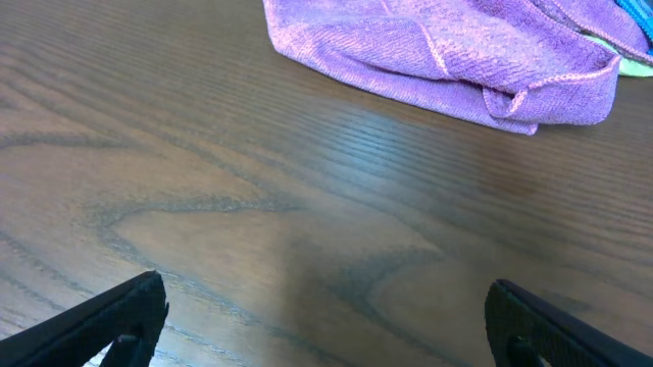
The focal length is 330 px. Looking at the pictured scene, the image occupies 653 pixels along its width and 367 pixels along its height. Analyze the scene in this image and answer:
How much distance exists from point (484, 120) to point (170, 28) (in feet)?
0.744

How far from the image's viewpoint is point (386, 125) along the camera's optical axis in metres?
0.211

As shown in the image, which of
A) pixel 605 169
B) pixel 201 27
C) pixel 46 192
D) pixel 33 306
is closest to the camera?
pixel 33 306

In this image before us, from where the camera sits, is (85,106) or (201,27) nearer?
(85,106)

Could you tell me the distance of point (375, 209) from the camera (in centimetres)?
18.7

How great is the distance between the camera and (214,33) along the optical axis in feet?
0.781

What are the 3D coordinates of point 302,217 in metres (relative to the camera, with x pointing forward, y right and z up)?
(0.182, -0.012, -0.020)

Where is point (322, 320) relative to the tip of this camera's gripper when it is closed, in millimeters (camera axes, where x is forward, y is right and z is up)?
(66, 0, -33)

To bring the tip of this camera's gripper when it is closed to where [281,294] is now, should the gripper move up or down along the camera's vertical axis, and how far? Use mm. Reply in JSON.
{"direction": "down", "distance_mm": 21}

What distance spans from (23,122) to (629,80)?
407 millimetres

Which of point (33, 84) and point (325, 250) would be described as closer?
point (325, 250)

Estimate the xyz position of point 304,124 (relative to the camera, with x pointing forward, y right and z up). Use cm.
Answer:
(20.8, -1.2, 3.6)

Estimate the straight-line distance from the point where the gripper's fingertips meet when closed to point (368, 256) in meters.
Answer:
0.084

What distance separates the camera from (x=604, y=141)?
0.214m

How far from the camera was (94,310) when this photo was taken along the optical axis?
0.069 meters

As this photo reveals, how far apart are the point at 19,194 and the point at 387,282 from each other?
20.5 centimetres

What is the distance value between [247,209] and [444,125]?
0.134m

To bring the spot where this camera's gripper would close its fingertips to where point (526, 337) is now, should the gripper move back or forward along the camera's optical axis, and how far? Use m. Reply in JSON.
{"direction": "back", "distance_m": 0.018}

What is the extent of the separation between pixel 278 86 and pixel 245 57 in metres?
0.035

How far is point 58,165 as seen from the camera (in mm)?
188

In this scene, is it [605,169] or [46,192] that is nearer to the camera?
[46,192]

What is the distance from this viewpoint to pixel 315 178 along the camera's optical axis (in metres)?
0.193

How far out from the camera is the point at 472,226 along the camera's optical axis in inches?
7.28

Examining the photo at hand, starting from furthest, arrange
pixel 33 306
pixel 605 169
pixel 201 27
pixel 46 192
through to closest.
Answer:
1. pixel 201 27
2. pixel 605 169
3. pixel 46 192
4. pixel 33 306

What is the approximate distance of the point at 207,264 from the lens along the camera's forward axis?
169mm

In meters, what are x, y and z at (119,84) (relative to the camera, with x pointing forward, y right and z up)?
(0.215, -0.134, 0.064)

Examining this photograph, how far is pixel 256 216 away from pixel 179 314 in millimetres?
60
